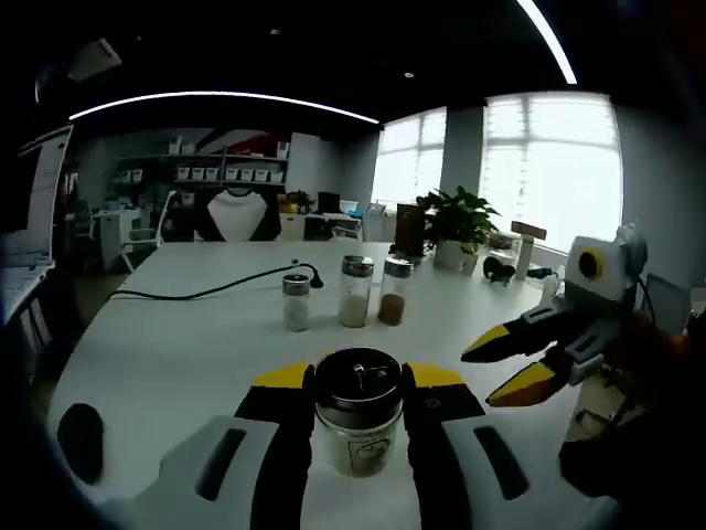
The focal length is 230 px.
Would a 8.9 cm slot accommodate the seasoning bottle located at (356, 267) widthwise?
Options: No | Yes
Yes
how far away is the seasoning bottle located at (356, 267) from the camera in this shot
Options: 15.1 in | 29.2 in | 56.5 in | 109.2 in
15.1 in
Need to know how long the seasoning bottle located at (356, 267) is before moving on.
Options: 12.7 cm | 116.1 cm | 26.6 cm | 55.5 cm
12.7 cm
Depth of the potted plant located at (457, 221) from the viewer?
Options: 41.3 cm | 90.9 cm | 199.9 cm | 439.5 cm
90.9 cm
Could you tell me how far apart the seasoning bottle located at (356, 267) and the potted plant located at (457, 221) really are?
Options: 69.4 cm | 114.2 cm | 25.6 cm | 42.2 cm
69.4 cm
